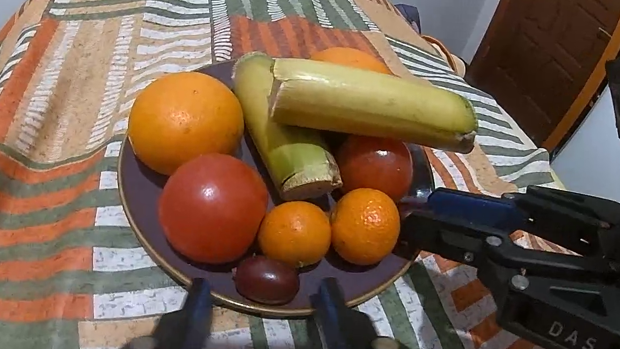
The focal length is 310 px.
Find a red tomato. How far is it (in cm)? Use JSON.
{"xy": [214, 200], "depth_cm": 12.0}
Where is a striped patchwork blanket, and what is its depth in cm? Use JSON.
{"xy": [29, 261], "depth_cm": 13.4}
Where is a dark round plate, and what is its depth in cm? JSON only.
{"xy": [139, 185], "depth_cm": 15.6}
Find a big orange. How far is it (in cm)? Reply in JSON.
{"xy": [186, 115], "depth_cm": 14.2}
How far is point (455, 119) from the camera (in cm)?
12.6
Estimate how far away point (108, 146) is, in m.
0.176
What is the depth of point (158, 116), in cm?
14.0
